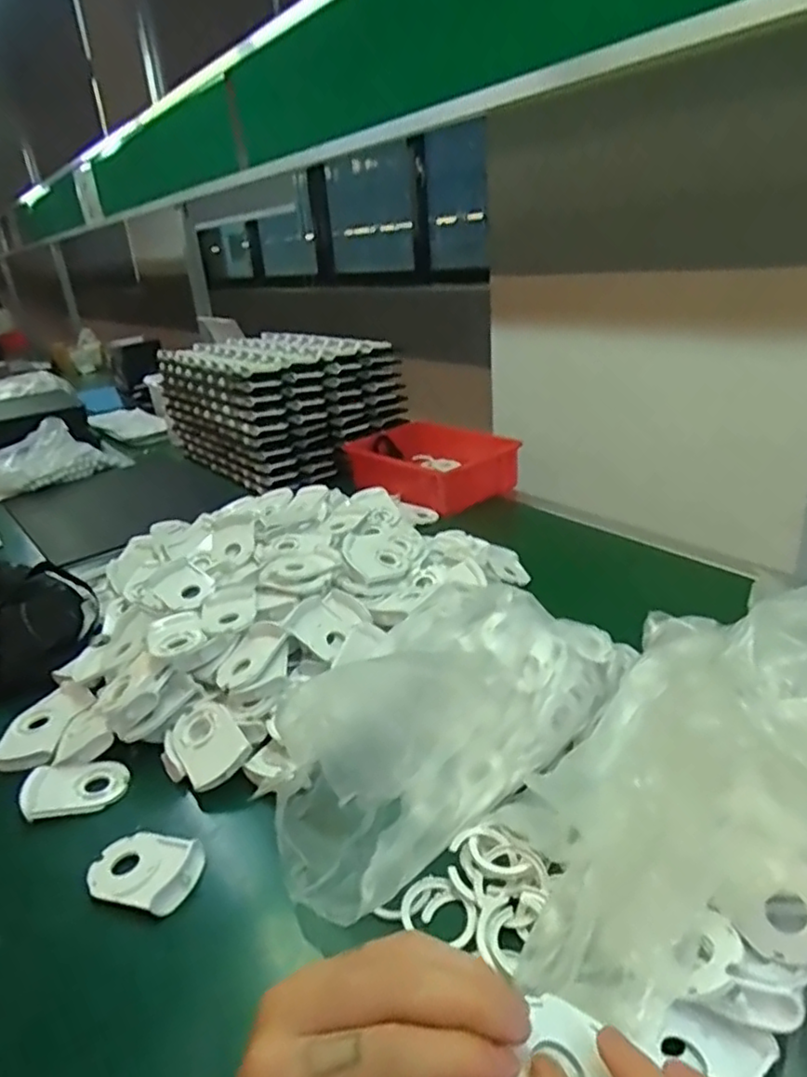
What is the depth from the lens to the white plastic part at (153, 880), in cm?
49.6
